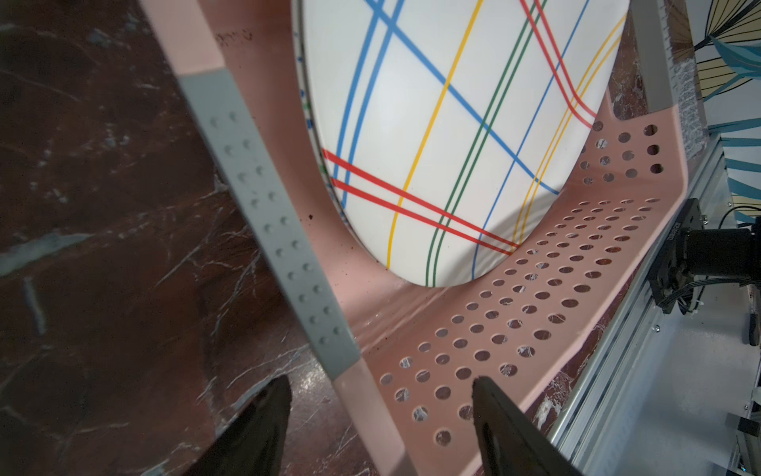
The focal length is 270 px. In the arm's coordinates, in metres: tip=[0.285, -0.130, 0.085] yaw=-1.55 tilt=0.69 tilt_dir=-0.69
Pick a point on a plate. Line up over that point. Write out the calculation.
Plate: at (453, 95)
Where the gripper would land: (324, 332)
Gap right in the image ~ 0.041 m
Gap up in the image ~ 0.112 m
Image right, in the arm's axes = (cos(yaw), sin(yaw)) = (cos(-1.55), sin(-1.55)) = (0.021, -1.000)
Image up, in the arm's axes = (-sin(yaw), cos(yaw)) = (1.000, 0.021)
Move = gap right * image right + gap up * image up = 0.041 * (0.021, -1.000) + 0.112 * (1.000, 0.021) = (0.113, -0.039) m
Goal = tip + move = (0.285, -0.130) + (0.113, -0.039) = (0.398, -0.169) m
Length of the move = sqrt(0.113**2 + (-0.039)**2) = 0.120 m
Lined up to begin with (within 0.02 m)? 0.120 >= 0.02, so no
